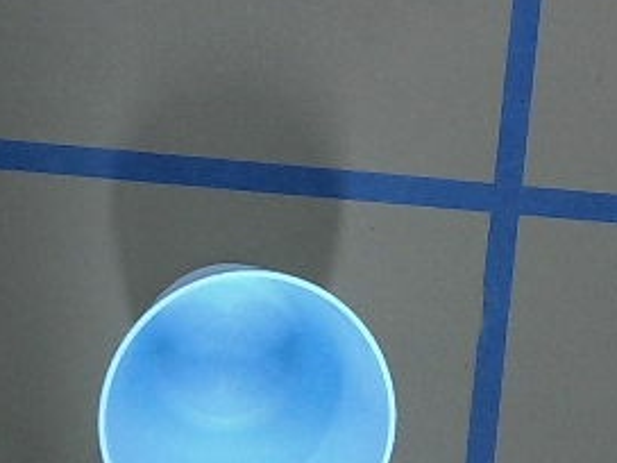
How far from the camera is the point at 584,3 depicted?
1.172 feet

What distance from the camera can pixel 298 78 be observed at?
0.347m

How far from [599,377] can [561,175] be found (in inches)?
2.81

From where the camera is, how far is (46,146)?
33.8cm

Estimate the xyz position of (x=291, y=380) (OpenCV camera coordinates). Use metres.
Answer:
(-0.006, 0.049, 0.355)

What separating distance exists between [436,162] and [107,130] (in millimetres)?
111

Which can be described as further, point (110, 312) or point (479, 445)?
point (479, 445)

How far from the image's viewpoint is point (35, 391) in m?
0.350

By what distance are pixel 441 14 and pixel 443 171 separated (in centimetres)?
5.3

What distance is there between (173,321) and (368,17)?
120 millimetres

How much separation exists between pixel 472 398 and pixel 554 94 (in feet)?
0.353

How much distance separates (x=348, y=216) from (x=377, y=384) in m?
0.081

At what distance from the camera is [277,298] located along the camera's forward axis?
352mm

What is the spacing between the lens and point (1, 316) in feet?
1.130

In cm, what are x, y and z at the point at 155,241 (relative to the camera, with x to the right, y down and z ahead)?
(-5.1, 0.3, 34.8)

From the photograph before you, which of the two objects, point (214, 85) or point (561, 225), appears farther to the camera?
point (561, 225)

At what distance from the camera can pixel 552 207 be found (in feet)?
1.202

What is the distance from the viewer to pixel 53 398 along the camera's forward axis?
0.351m

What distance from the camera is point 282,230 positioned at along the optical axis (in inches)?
13.92

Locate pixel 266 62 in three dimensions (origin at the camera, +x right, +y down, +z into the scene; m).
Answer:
(-0.014, -0.056, 0.345)
